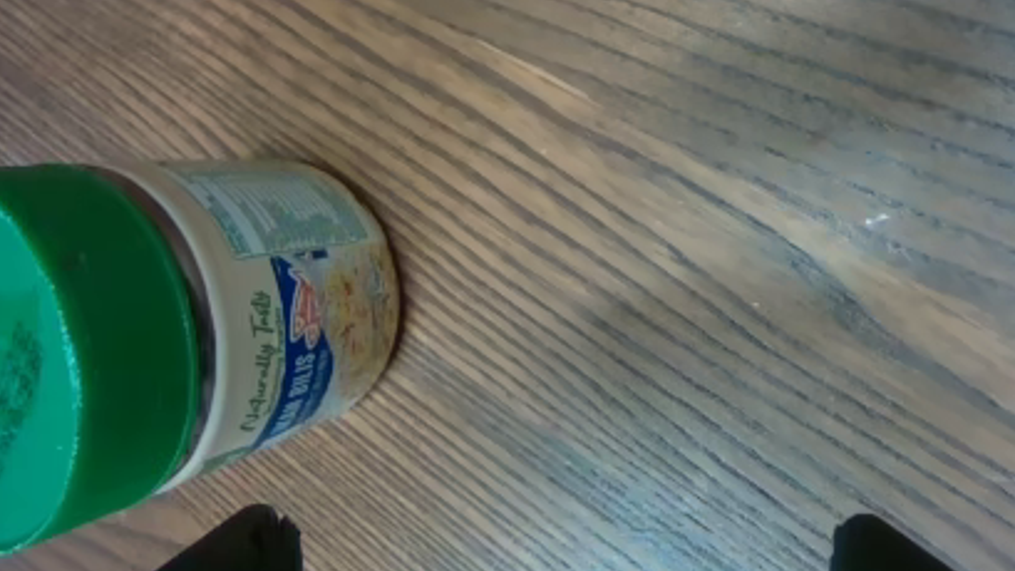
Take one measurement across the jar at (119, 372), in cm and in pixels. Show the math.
Physical span ≈ 6.1 cm
Opposite edges: (112, 164), (125, 507)
Span in the image = √((125 - 112)² + (507 - 164)²) = 343 px
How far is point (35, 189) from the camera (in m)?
0.131
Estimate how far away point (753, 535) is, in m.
0.169
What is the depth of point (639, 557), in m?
0.180
